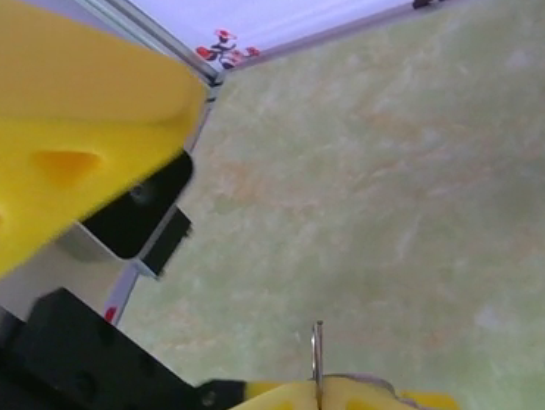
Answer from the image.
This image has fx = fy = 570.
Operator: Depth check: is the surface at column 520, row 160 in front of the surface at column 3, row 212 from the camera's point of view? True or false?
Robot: False
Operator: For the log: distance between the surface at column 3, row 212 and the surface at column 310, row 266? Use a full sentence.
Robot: As the crow flies, the surface at column 3, row 212 to the surface at column 310, row 266 is 46.8 cm.
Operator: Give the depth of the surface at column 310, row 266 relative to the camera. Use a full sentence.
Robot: The range from the camera to the surface at column 310, row 266 is 52.4 cm.
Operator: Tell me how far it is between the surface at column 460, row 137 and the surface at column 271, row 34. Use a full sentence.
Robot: The direct distance between the surface at column 460, row 137 and the surface at column 271, row 34 works out to 37.7 cm.
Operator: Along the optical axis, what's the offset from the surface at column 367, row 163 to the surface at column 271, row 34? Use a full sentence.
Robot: The surface at column 271, row 34 sits deeper in the scene than the surface at column 367, row 163, by 22.9 cm.
